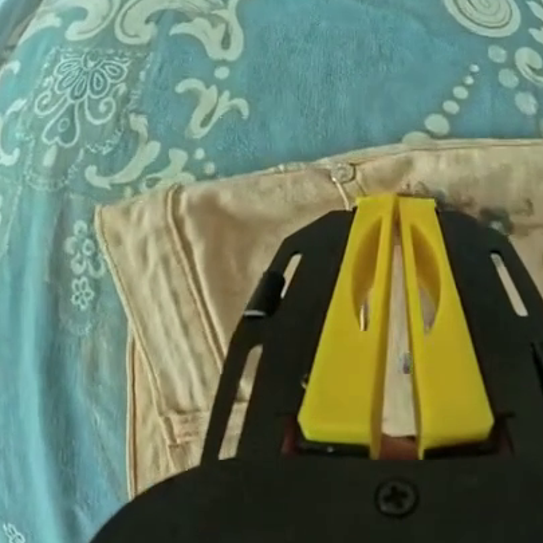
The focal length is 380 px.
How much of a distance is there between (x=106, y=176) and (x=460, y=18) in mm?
304

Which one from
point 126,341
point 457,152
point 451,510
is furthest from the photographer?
point 126,341

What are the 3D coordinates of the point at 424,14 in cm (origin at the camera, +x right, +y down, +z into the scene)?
(11.1, -20.7, 23.8)

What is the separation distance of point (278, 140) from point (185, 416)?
0.182 metres

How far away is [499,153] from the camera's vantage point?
0.614 ft

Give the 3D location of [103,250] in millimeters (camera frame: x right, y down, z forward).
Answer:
(-97, -10, 214)

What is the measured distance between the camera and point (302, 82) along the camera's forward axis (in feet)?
0.822

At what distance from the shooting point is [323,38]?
0.827 feet

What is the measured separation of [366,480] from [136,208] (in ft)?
0.631

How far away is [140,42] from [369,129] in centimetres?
21.3

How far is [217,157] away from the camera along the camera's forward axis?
0.253 meters

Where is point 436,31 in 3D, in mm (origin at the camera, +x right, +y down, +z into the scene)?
(119, -188, 235)

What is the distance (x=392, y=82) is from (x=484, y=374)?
0.777 feet

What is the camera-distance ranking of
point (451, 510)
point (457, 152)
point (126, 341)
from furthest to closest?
point (126, 341), point (457, 152), point (451, 510)

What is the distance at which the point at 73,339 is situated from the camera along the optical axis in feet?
0.840

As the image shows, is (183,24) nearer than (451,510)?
No

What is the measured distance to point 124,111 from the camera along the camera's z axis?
0.275 m

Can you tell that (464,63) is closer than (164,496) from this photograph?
No

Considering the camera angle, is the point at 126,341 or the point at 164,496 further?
the point at 126,341

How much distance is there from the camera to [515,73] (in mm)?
218

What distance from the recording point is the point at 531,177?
0.185 metres

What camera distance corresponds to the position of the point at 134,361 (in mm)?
241
